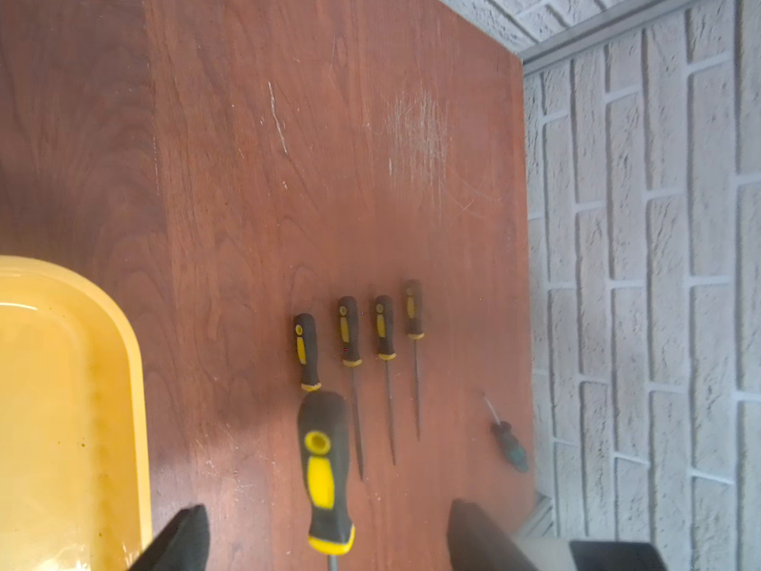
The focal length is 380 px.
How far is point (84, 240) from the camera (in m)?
0.228
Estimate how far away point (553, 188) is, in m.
0.652
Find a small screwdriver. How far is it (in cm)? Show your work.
Location: (383, 303)
Edge pixels: (382, 295), (393, 463)
Size in the image = √((393 − 382)² + (463 − 295)²) = 168 px
True size ≈ 17.5 cm
Distance = focal length × true size ÷ size in the image = 380 × 17.5 ÷ 168 = 39.6 cm
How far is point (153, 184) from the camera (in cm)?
25.4
